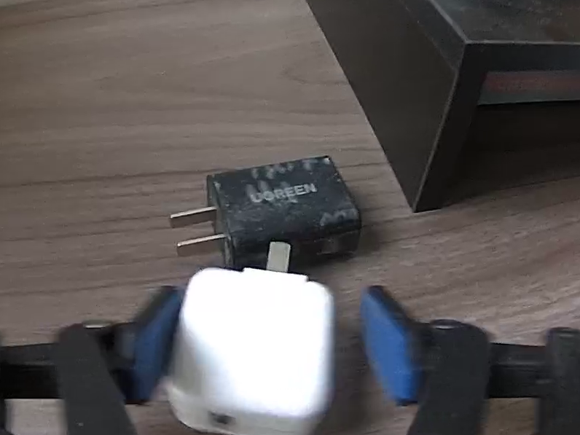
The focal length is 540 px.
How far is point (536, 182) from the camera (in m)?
0.22
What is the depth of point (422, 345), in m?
0.10
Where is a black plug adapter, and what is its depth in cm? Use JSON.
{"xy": [299, 204], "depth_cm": 17.5}
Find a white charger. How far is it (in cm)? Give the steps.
Pixel: (251, 371)
Edges: (177, 328), (332, 350)
Apparent size = √((332 - 177)² + (350 - 328)²) = 157 px
Real size ≈ 3.8 cm
Distance from the camera = focal length · real size / apparent size = 540 · 3.8 / 157 = 13.1 cm
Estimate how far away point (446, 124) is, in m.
0.17
